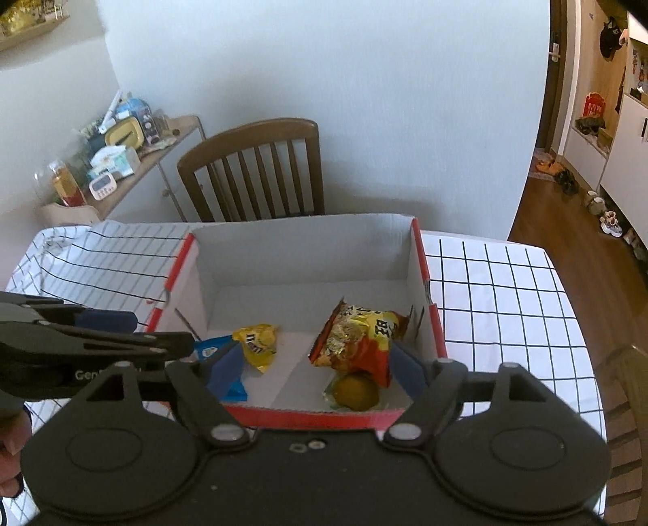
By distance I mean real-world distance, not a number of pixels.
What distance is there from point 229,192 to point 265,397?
83.0 centimetres

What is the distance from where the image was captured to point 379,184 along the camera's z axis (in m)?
1.117

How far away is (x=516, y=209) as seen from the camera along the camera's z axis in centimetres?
105.8

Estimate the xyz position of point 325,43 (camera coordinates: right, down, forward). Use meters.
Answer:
(0.023, -0.729, 0.739)

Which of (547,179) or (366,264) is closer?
(366,264)

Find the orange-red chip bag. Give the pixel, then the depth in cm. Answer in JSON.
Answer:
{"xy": [358, 340], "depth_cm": 28.7}

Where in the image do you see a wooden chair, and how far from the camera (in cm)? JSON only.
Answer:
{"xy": [255, 170], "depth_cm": 95.3}

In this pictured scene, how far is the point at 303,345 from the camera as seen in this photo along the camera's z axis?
354 millimetres

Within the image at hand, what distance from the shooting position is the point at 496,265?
396mm

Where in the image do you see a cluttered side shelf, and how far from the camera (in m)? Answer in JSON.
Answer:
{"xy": [121, 153], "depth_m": 0.695}

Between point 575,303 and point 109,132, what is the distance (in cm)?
215.8

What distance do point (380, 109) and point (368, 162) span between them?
214 millimetres

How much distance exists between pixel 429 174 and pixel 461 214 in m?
0.241

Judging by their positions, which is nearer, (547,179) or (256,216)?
(256,216)

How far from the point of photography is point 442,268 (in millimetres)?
407

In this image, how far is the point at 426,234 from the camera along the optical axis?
458 millimetres

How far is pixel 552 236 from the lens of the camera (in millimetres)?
1445

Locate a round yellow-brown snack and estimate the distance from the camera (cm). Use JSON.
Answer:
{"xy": [357, 390], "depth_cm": 28.0}

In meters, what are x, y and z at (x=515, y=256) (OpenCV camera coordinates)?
(0.311, -0.031, 0.401)

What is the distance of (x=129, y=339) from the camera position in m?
0.129
